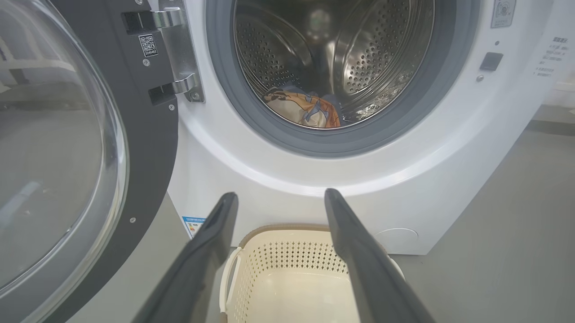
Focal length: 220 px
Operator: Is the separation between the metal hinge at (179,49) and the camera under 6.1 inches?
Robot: no
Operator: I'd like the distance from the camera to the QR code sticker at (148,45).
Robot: about 21.9 centimetres
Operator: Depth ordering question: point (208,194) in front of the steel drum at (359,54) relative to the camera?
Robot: yes
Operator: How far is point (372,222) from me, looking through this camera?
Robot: about 44.2 centimetres
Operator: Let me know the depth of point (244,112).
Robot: about 33.0 centimetres
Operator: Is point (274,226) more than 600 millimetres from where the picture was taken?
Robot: no
